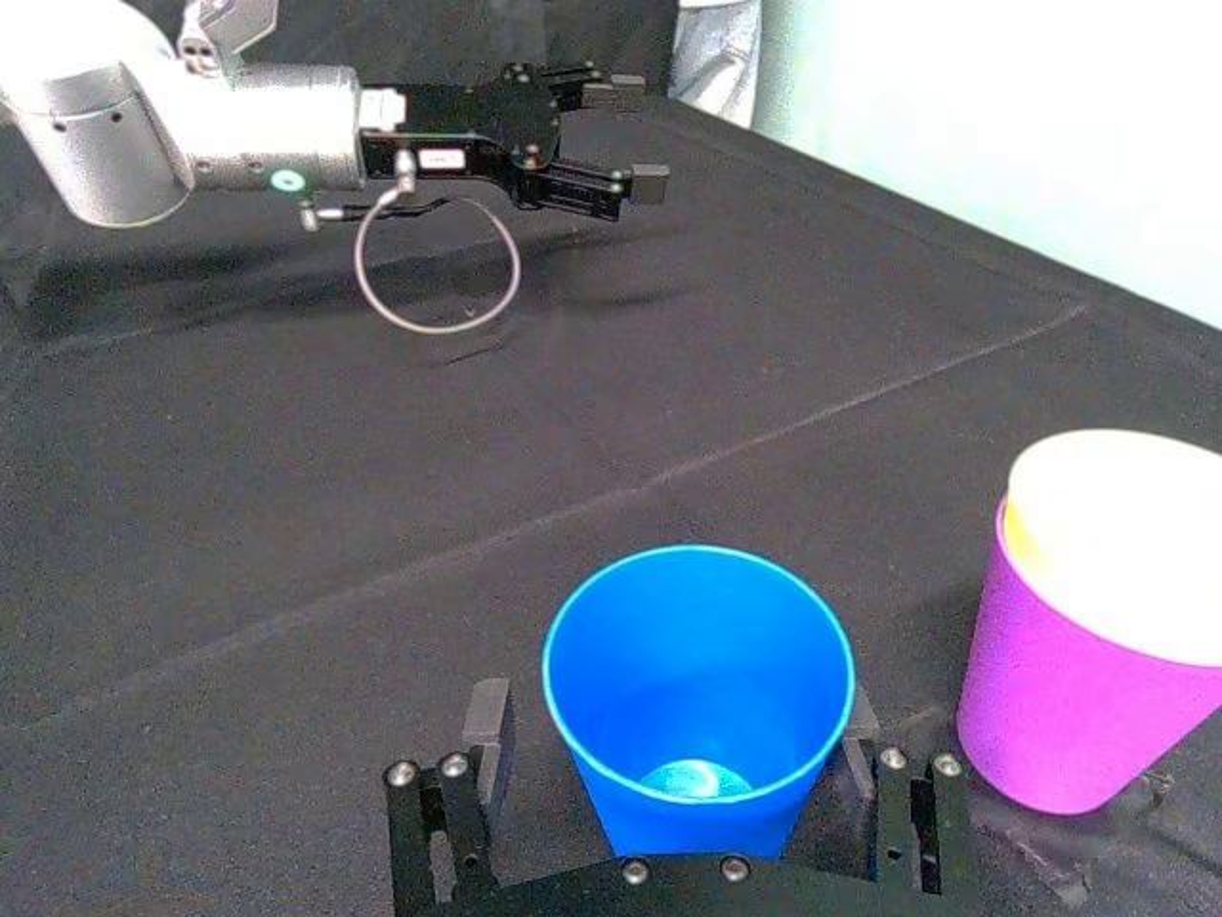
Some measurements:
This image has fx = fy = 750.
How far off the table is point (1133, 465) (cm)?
~9.4 cm
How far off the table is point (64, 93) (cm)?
~13.9 cm
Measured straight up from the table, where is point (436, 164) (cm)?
~9.4 cm
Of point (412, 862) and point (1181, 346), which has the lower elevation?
Point (1181, 346)
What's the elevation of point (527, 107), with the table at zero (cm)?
~11.3 cm
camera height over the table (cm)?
~21.2 cm
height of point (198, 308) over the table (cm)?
~0.0 cm
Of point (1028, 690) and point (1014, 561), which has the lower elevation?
Point (1028, 690)
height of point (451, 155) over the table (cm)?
~9.8 cm
